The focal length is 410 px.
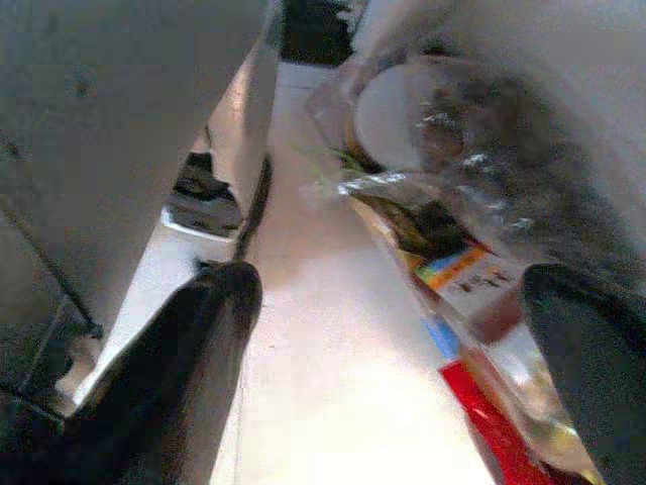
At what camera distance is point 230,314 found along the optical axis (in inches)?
3.07

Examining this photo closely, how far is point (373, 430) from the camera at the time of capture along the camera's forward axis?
1.760 ft

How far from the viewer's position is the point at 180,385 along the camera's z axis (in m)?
0.06

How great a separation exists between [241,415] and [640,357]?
1.794 ft

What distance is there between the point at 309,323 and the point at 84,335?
494 mm

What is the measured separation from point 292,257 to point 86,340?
498mm

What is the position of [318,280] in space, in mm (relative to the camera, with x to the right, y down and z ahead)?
(-6, 59, 572)

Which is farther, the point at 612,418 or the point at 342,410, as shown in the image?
the point at 342,410

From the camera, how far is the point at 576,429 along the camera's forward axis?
0.08 m

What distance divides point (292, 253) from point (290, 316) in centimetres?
8.8

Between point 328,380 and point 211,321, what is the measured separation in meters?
0.51

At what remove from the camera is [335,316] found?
1.846 feet

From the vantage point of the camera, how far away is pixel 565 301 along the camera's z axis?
82mm

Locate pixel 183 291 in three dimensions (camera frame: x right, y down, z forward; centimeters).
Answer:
(-2.7, 1.0, 7.7)

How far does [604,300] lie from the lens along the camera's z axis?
0.07 m

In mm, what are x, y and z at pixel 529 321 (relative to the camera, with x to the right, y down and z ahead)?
(49, 20, 97)

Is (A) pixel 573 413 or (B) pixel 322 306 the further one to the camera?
(B) pixel 322 306

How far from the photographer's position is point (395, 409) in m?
0.54

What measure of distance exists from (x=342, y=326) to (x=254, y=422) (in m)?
0.17

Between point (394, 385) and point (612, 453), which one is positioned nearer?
point (612, 453)

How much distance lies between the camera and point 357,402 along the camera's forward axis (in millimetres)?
543
